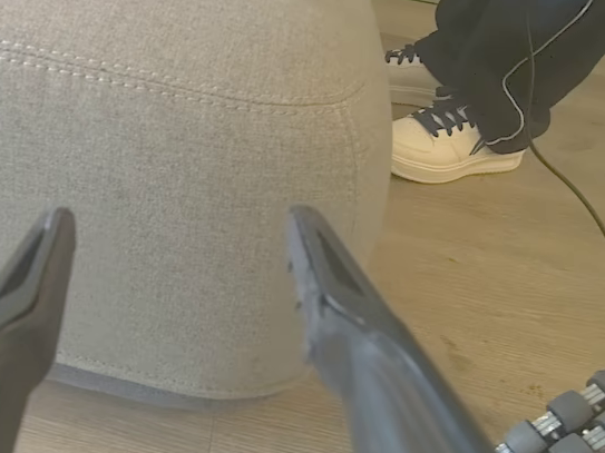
point (409, 377) or point (509, 119) in front - Point (409, 377)
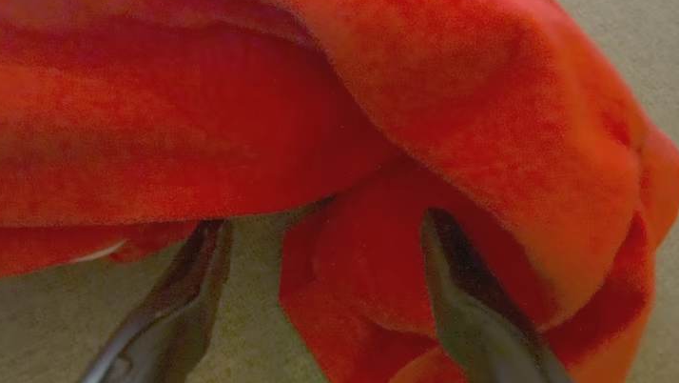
point (654, 79) or point (284, 355) in front - Point (284, 355)
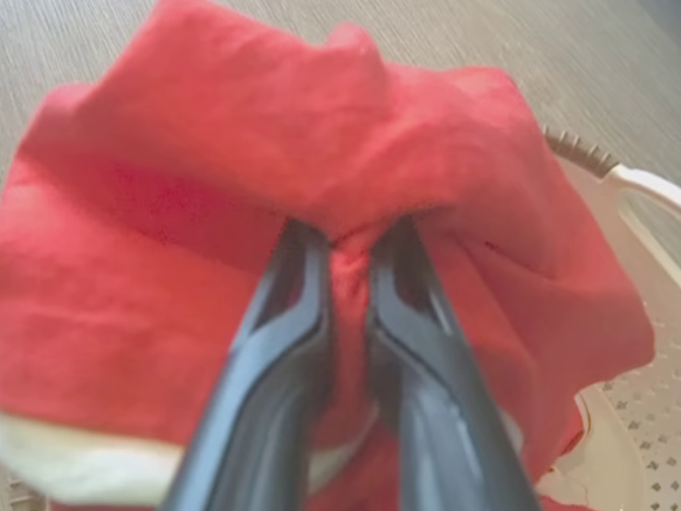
point (462, 54) or point (113, 292) in front - Point (113, 292)
